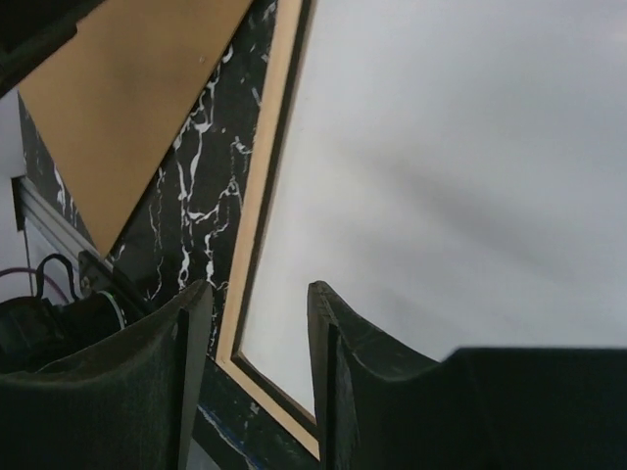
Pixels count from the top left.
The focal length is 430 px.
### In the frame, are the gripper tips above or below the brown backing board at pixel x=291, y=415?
Above.

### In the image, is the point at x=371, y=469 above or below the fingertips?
Below.

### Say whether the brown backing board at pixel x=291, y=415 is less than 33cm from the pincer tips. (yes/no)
Yes.

